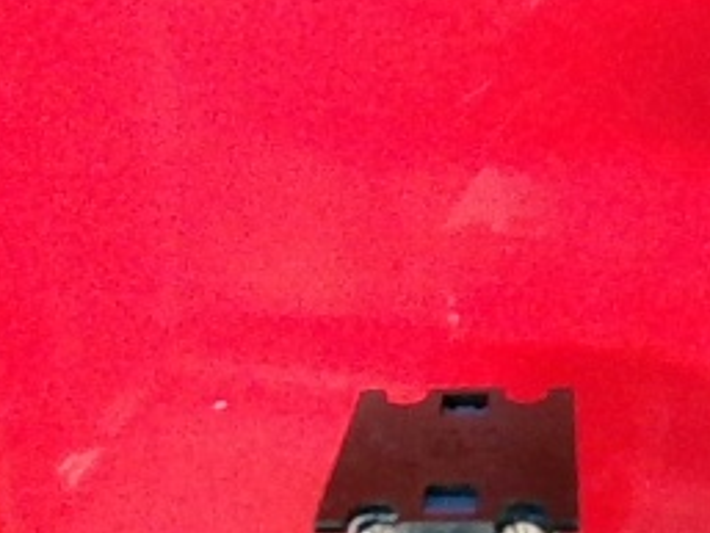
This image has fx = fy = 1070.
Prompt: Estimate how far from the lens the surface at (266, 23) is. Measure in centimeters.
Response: 15.8 cm

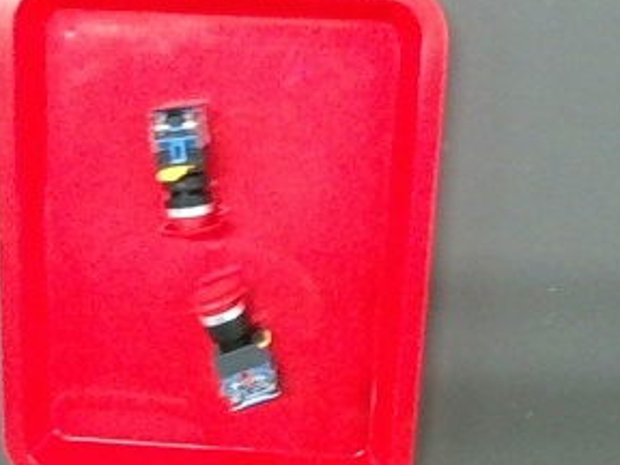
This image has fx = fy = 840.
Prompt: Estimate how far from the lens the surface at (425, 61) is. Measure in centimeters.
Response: 48.4 cm

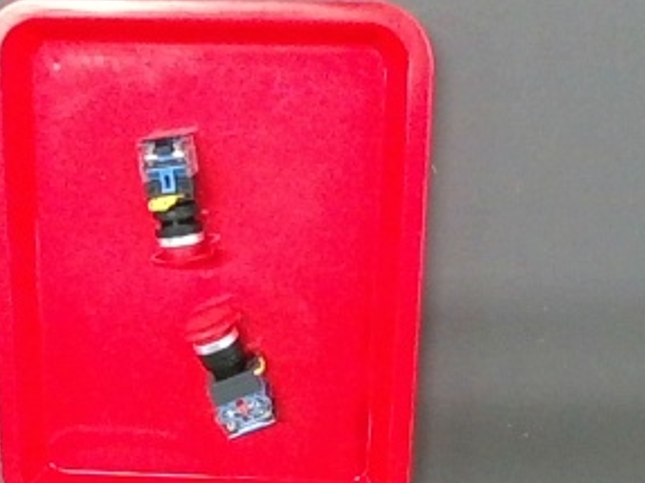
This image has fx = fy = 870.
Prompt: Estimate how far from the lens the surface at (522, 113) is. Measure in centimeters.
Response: 54.0 cm

